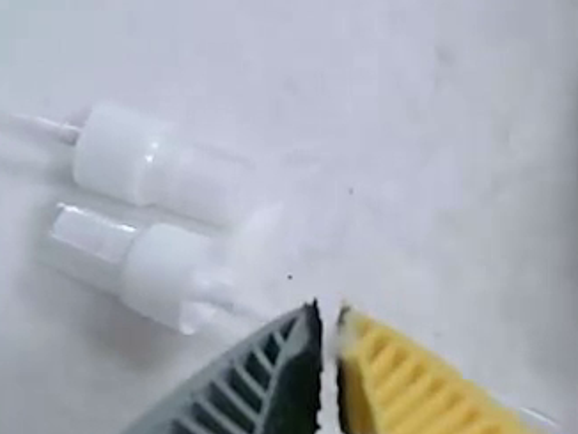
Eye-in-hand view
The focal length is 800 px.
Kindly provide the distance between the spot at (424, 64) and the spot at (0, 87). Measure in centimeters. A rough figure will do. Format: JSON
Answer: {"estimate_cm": 15}
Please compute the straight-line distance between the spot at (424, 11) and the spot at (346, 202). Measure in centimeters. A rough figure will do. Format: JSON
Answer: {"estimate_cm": 8}
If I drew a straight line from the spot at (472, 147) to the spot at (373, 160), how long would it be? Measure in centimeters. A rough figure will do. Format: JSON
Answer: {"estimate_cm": 3}
